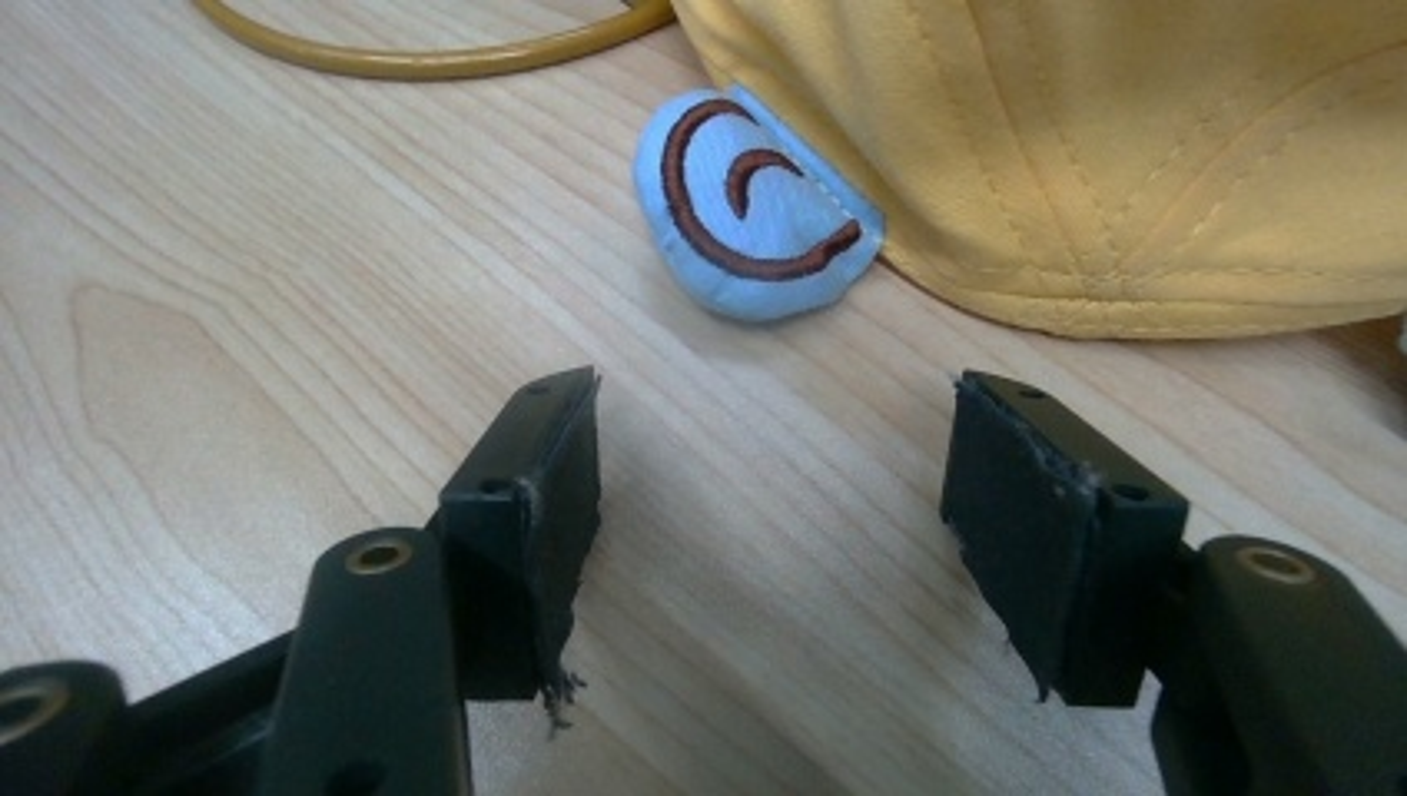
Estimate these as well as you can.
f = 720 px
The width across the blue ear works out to 43mm.
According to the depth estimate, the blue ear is 118mm from the camera.
